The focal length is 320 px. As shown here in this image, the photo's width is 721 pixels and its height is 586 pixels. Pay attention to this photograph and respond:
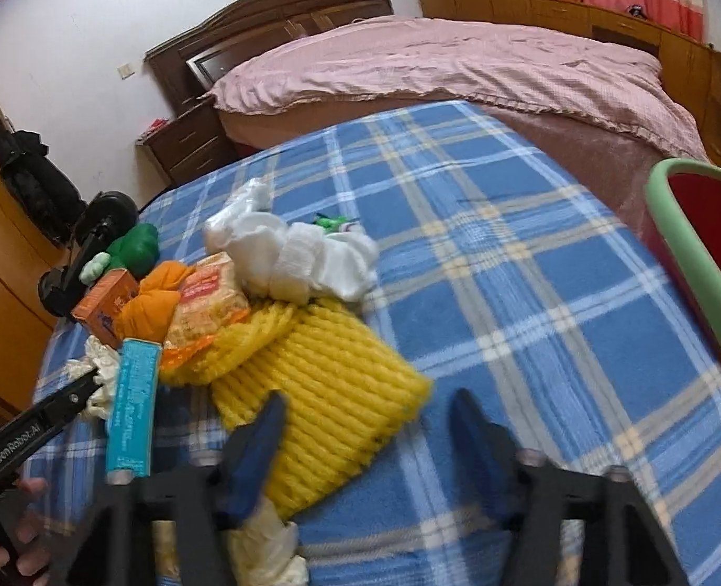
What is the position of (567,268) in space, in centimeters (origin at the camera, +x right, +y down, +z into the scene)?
(11.0, -1.5, 14.6)

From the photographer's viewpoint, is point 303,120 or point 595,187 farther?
point 303,120

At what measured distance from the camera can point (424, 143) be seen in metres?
0.26

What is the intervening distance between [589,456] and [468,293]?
0.10 meters

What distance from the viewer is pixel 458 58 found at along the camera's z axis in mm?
675

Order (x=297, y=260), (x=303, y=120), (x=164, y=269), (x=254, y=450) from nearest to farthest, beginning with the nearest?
(x=254, y=450) < (x=297, y=260) < (x=164, y=269) < (x=303, y=120)

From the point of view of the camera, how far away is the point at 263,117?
1.17 meters

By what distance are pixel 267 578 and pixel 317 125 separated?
45.59 inches

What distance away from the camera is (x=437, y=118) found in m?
0.30

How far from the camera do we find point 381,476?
0.360ft

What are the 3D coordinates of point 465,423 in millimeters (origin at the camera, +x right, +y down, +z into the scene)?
(33, 41, 92)

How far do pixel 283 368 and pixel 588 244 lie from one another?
17.8 centimetres

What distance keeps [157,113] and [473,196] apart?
2.06 metres

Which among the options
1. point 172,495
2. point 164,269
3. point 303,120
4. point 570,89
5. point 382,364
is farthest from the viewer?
point 303,120

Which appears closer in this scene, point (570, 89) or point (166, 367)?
point (166, 367)

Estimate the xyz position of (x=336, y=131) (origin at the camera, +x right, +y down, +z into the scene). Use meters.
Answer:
(-0.027, -0.182, 0.329)

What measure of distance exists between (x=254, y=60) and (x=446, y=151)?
6.155 feet

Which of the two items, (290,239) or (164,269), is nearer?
(290,239)

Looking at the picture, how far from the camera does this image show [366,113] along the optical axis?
814 millimetres

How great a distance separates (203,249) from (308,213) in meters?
0.10

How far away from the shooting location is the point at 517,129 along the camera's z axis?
0.55 metres

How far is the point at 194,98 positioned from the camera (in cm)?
150.6

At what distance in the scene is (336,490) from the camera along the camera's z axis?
109 millimetres
